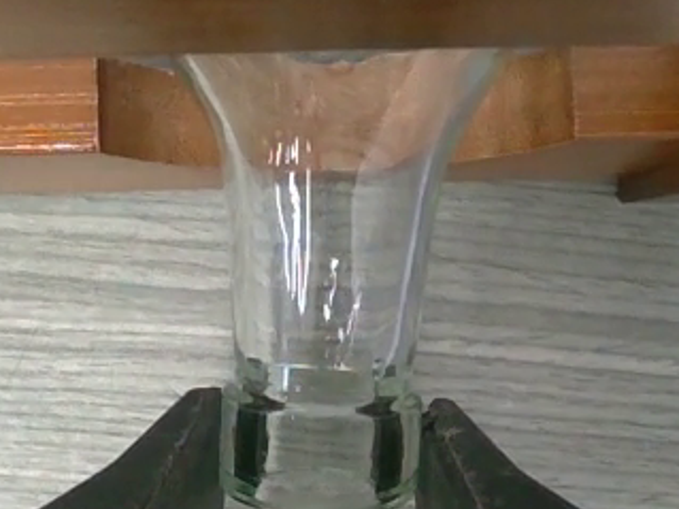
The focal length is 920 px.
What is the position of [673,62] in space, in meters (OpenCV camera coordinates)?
(0.051, -0.029, 0.141)

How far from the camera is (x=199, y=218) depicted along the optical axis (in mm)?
177

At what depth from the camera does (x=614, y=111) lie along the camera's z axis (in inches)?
5.51

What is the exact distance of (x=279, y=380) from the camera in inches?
5.29

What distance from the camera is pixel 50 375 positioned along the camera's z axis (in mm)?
175

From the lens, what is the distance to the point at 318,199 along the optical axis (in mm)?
125

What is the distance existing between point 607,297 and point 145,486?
0.365 feet

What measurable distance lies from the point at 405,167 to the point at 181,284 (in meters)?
0.064

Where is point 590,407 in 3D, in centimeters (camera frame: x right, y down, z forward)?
(5.0, 3.1, 18.1)

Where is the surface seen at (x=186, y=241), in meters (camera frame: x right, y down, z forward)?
(-0.029, -0.002, 0.177)

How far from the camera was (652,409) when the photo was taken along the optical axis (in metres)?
0.182

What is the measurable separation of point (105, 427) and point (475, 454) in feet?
0.291

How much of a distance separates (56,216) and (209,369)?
4.1cm

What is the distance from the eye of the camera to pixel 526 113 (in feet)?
0.476

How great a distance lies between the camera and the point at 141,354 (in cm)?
17.6

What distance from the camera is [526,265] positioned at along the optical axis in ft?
0.593

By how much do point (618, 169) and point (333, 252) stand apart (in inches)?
2.63
